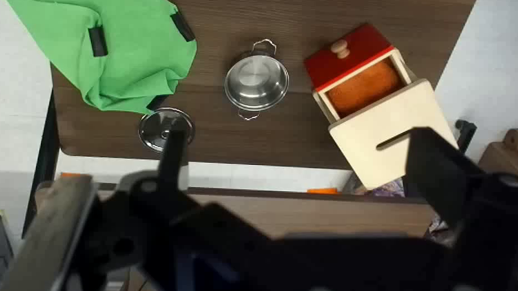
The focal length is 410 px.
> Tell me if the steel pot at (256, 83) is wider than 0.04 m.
Yes.
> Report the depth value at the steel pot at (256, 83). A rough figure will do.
0.64 m.
